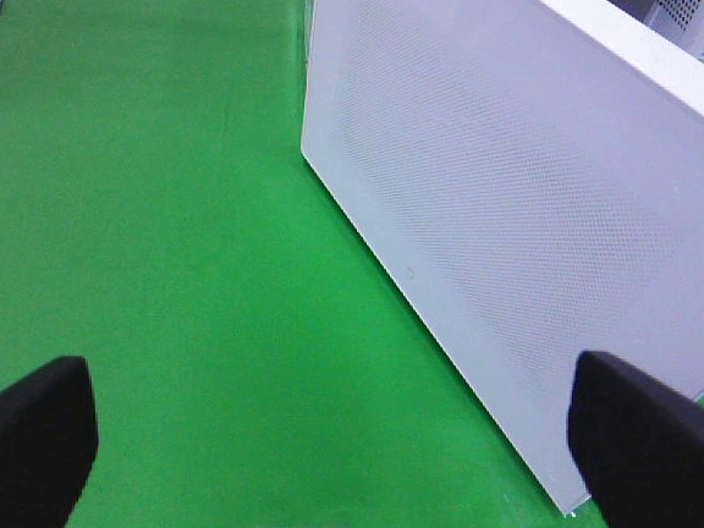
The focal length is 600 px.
Out of point <333, 232> and the open door located at <521, 208>, which one is the farther away? point <333, 232>
Work out how far point <353, 117> is from the camera's viewpoint. [mm] 404
Guess how far point <326, 384> is from the lens. [mm] 397
Distance from camera to point <628, 334>: does it exceed 200 mm? Reply YES or NO. YES
Depth check: which is nearer the camera, point <652, 192> or point <55, 353>? point <652, 192>
Given 400 mm, is point <572, 18> nearer the camera than that? Reply YES or NO. YES
